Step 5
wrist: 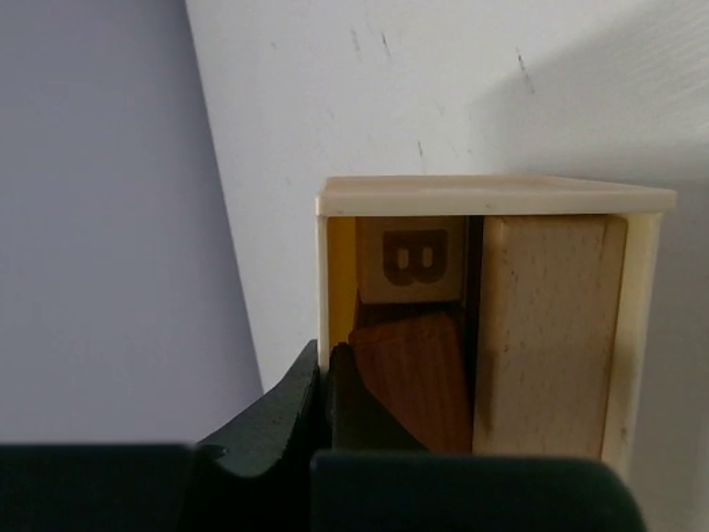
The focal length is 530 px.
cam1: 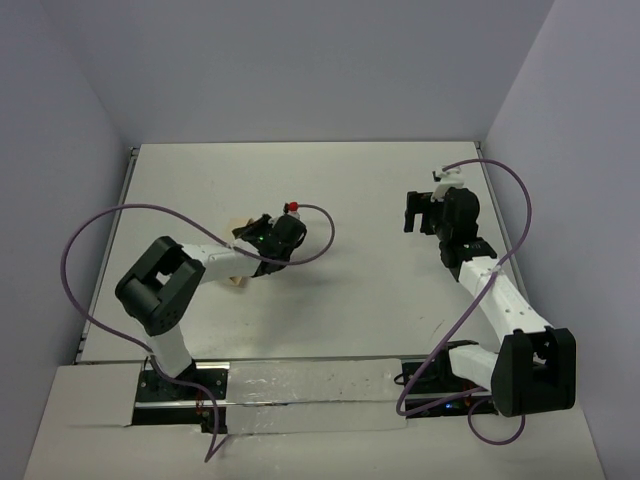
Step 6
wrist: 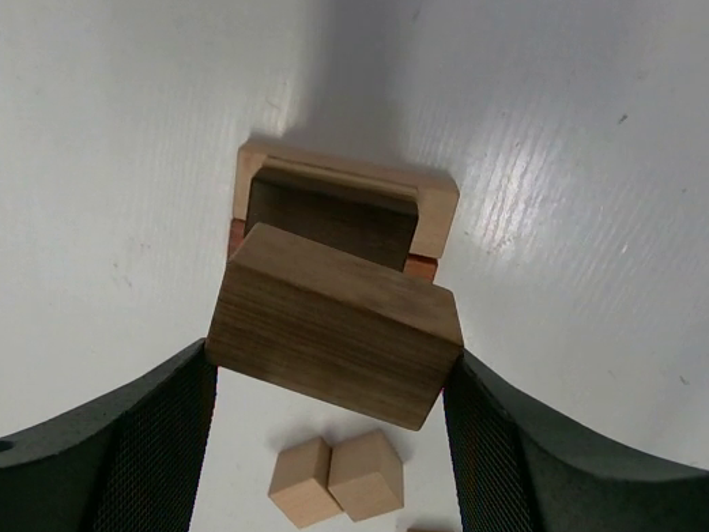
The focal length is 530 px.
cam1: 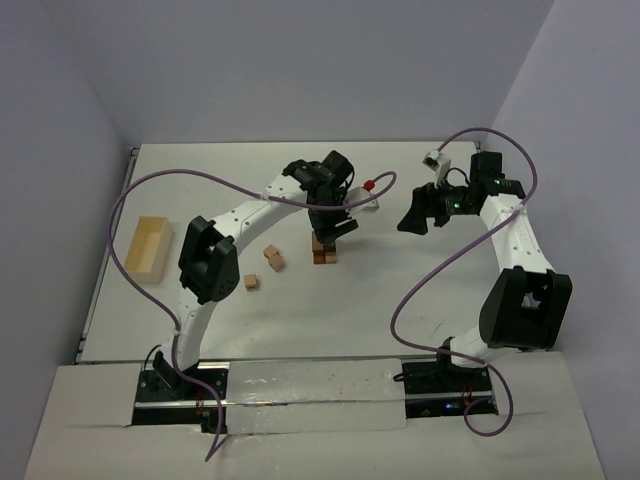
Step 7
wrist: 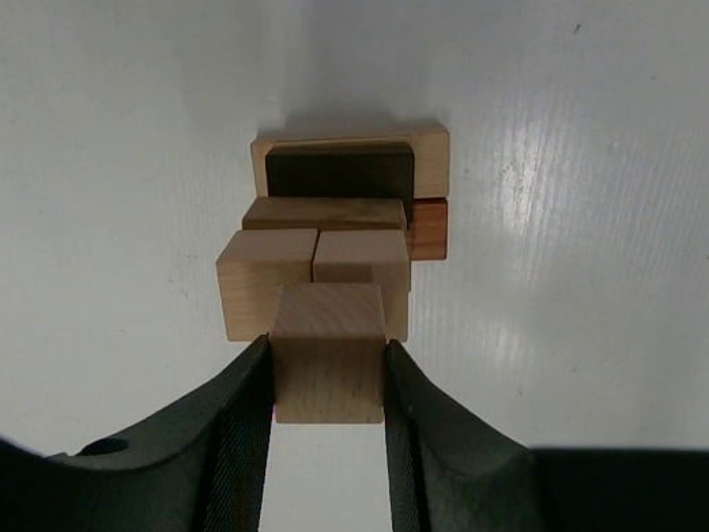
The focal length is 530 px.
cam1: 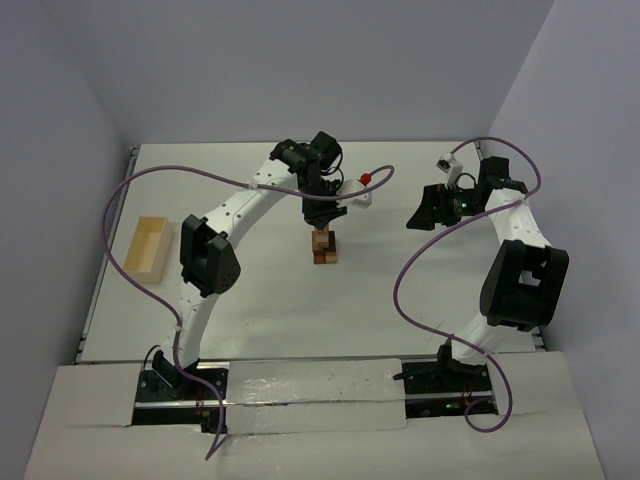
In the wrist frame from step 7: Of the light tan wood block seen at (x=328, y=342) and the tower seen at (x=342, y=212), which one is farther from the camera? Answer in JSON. {"answer": "tower"}
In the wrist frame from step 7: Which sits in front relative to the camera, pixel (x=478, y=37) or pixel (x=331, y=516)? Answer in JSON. {"answer": "pixel (x=478, y=37)"}
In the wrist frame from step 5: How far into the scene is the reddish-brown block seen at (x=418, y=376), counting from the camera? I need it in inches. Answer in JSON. {"answer_in": 5.1}
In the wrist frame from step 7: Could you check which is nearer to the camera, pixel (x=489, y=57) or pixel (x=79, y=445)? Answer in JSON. {"answer": "pixel (x=489, y=57)"}
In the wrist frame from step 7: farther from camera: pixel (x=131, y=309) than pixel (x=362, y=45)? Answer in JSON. {"answer": true}
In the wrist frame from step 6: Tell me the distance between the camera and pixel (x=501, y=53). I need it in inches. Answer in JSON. {"answer_in": 7.8}
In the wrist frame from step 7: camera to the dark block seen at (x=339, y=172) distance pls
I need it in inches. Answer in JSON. {"answer_in": 8.4}
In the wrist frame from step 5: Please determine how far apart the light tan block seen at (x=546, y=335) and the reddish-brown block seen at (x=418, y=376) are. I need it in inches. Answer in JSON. {"answer_in": 1.2}
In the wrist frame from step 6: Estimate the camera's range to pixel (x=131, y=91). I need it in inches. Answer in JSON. {"answer_in": 8.4}
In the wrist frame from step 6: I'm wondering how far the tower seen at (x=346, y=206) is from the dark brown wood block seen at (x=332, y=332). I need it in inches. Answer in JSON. {"answer_in": 2.6}
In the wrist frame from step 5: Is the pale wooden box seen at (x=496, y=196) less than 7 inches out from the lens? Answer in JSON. {"answer": true}
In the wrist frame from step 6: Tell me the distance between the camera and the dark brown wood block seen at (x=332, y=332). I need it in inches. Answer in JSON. {"answer_in": 5.0}
